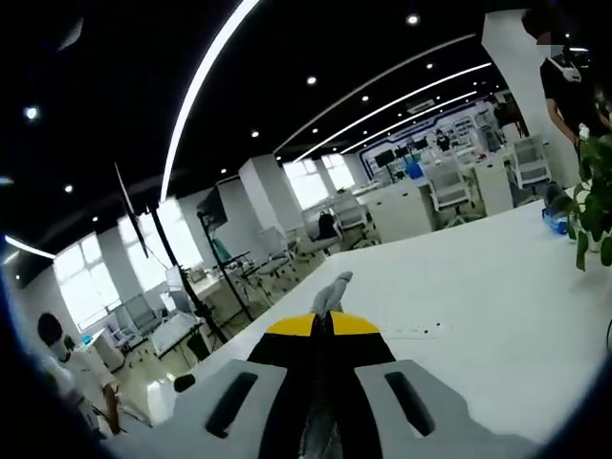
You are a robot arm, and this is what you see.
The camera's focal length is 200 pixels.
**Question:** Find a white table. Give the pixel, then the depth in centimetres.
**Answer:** (478, 296), 35 centimeters

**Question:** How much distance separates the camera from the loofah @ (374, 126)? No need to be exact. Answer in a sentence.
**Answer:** I can't find the loofah in this picture.

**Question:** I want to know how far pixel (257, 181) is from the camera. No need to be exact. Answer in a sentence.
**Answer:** In this image, the depth of pixel (257, 181) is roughly 443 centimeters.

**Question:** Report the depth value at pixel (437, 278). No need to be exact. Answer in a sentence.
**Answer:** Relative to the camera, pixel (437, 278) sits at a depth of 52 centimeters.

